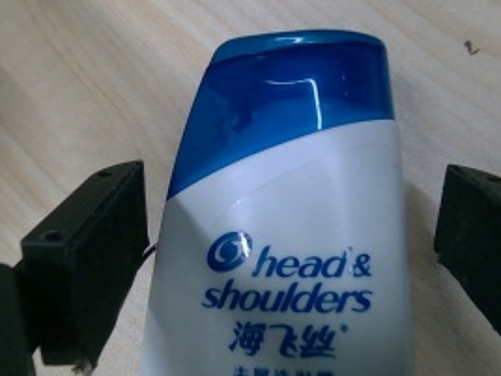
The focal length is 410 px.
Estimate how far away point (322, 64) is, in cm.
8.7
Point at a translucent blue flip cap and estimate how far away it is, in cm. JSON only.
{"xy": [283, 98], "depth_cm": 8.6}
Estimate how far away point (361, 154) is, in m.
0.08
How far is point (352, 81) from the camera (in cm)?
8.6
